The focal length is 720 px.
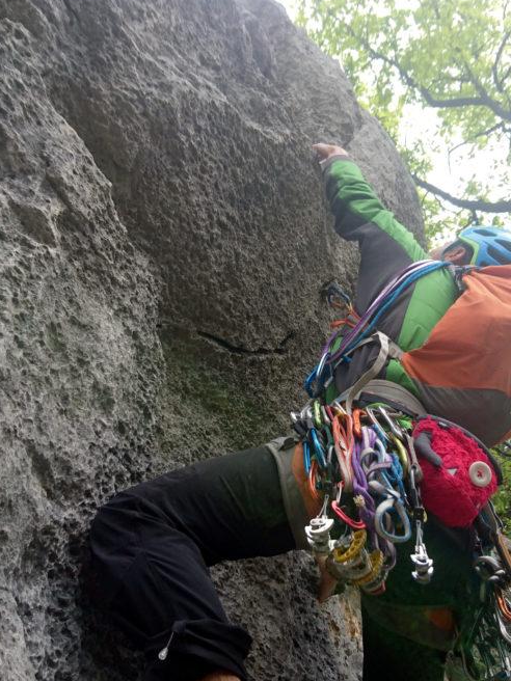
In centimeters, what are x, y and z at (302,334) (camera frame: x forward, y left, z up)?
(372, -24, 3)

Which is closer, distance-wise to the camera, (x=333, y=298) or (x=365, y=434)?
(x=365, y=434)

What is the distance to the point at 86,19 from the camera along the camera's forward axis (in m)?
2.93

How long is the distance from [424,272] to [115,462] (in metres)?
1.28

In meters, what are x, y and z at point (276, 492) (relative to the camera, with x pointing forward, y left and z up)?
(2.19, -0.07, -0.46)

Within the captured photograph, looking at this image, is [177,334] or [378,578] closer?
[378,578]

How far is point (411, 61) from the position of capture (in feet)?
41.6

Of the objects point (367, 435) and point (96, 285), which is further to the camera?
point (96, 285)

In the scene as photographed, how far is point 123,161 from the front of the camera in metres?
2.94

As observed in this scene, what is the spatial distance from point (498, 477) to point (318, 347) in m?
1.81

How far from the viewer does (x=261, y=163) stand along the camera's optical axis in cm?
351

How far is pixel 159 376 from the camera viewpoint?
2.78m

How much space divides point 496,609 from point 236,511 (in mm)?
853

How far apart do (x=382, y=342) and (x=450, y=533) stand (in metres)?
0.65

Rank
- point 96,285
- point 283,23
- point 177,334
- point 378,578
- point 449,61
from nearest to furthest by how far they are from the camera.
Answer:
point 378,578, point 96,285, point 177,334, point 283,23, point 449,61

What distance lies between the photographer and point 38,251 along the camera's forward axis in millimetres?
2266

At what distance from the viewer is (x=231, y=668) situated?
1747 millimetres

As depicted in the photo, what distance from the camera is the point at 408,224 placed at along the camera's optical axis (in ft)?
17.0

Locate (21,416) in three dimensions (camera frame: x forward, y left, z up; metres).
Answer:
(2.00, 0.64, -0.21)

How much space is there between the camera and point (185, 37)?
3485mm

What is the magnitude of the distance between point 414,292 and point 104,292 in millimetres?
1112

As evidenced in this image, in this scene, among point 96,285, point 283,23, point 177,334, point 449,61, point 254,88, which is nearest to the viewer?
point 96,285

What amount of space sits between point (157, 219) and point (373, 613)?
68.8 inches
